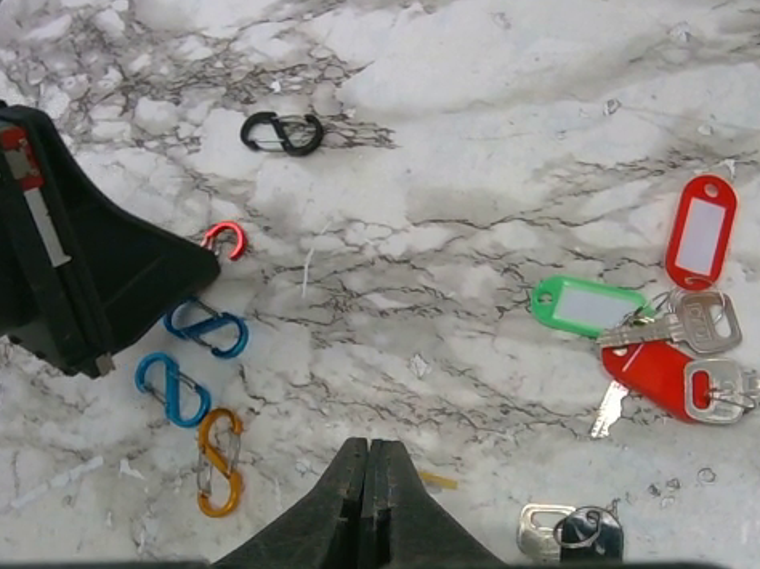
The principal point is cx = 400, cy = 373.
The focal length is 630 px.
Tell me the coordinates of the black-headed key in the camera's frame of reference, where the axes are x right, y down, z forward, in m.
Answer:
(0.065, 0.059, 0.235)
What is the position of the orange S-clip expressed in the camera frame? Axes: x right, y down, z forward. Answer in m.
Answer:
(-0.084, 0.041, 0.292)
Give three numbers, x, y, z, in m: the position of the keys relative to the camera, with axes x right, y down, z forward.
Answer:
(0.109, -0.018, 0.240)
